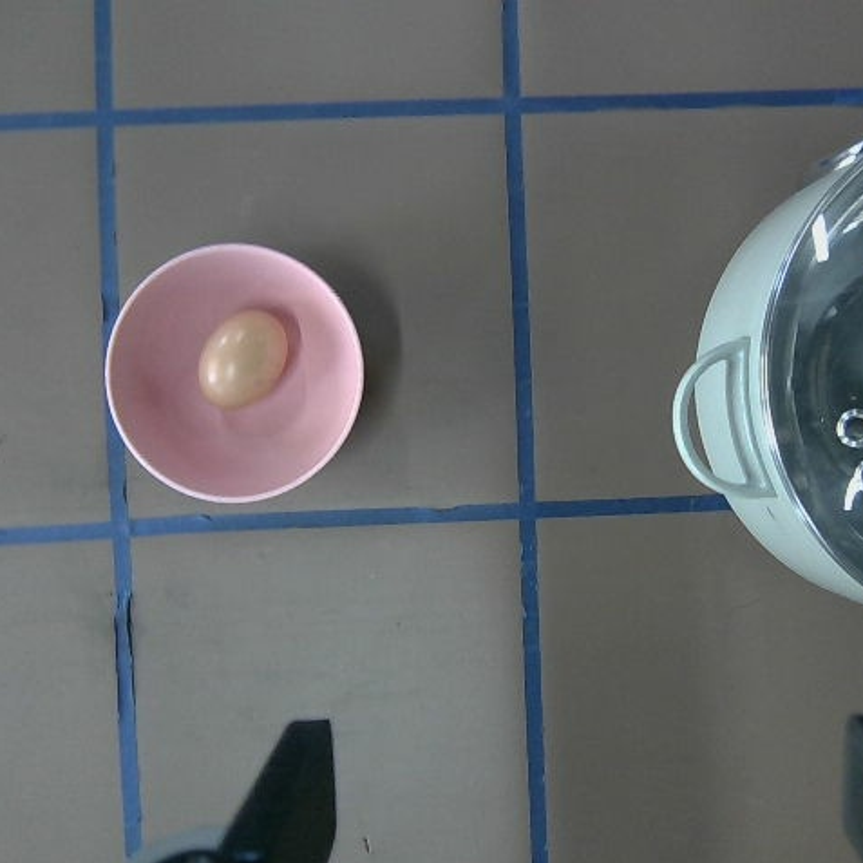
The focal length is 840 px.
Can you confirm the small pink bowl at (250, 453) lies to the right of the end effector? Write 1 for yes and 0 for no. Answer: 0
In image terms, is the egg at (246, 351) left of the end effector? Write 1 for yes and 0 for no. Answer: 1
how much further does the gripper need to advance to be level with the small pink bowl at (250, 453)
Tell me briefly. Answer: Approximately 33.7 cm.
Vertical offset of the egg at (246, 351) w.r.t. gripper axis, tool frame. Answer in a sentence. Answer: I'd say 7.2 cm up.
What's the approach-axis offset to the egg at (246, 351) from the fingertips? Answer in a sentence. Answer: The egg at (246, 351) is 33.8 cm ahead.
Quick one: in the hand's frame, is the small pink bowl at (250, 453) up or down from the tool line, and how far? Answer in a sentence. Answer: That's 1.2 cm up, gripper frame.
